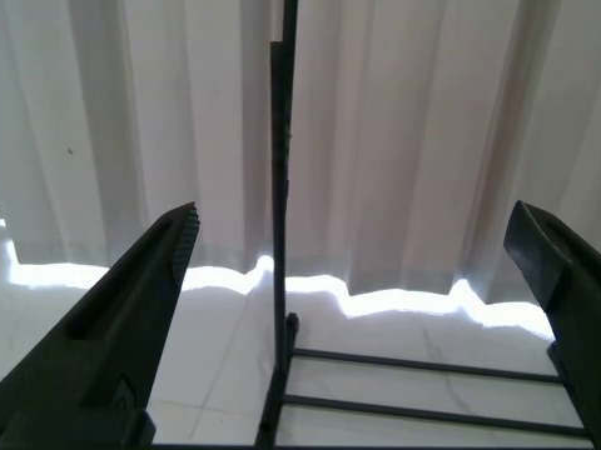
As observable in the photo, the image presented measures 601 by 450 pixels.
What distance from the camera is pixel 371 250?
3.961 ft

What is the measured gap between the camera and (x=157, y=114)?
3.636ft

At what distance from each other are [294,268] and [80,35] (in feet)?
2.73

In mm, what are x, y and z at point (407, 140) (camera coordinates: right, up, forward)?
(281, 222, 1063)

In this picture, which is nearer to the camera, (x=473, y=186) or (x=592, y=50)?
(x=592, y=50)

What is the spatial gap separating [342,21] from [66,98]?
2.421 ft

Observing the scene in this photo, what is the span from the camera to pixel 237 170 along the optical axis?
115.5 centimetres

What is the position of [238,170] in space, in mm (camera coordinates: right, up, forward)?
(-172, 152, 1154)

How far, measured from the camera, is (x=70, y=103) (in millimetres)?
1101

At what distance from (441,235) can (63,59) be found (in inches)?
43.50

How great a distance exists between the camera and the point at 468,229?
45.32 inches

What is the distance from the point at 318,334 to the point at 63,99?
916 mm

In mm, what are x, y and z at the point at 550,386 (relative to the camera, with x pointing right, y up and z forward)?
(606, -394, 957)

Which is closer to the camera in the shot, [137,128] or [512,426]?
[512,426]

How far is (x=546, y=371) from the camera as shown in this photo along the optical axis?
99.3 centimetres

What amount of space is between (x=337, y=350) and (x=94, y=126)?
2.878 feet

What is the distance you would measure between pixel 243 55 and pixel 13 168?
0.76 meters

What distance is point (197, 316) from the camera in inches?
44.26

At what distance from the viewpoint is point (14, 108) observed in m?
1.14

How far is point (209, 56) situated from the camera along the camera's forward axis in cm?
101.1

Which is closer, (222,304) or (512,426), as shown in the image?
(512,426)
